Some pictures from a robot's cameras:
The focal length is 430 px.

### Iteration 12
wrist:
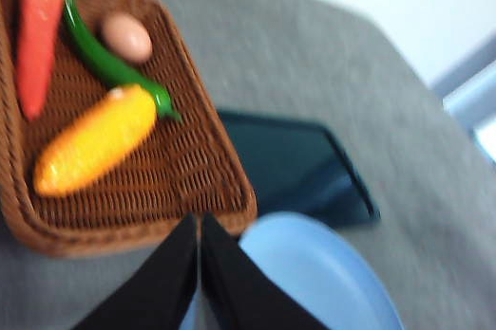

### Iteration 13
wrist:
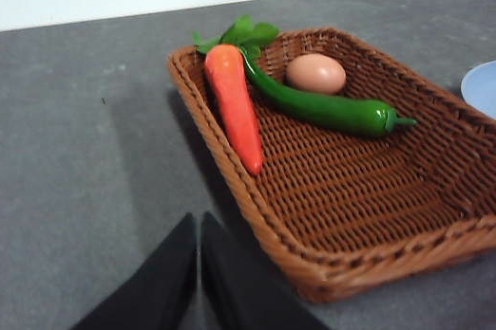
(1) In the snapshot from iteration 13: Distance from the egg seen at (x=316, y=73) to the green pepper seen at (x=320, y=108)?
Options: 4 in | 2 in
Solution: 2 in
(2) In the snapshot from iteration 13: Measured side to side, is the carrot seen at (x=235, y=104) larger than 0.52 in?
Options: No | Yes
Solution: Yes
